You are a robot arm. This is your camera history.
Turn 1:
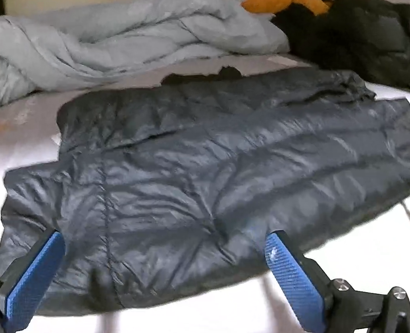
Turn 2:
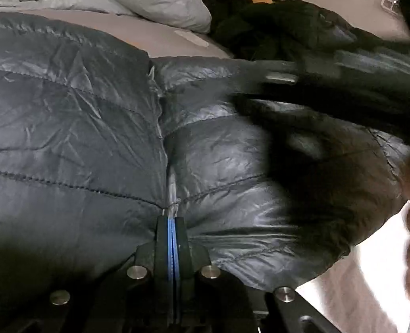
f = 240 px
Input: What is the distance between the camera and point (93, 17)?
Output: Around 17.2 inches.
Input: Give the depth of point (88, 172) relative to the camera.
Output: Around 3.8 inches.
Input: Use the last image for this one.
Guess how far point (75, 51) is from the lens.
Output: Around 4.7 inches.
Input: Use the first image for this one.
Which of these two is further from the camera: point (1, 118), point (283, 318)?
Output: Point (1, 118).
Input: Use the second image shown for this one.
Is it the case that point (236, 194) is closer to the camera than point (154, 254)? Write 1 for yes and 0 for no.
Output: 0
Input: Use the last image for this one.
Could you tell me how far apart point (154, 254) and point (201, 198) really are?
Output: Around 1.9 inches.
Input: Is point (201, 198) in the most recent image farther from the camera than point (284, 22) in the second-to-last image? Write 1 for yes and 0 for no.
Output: 0
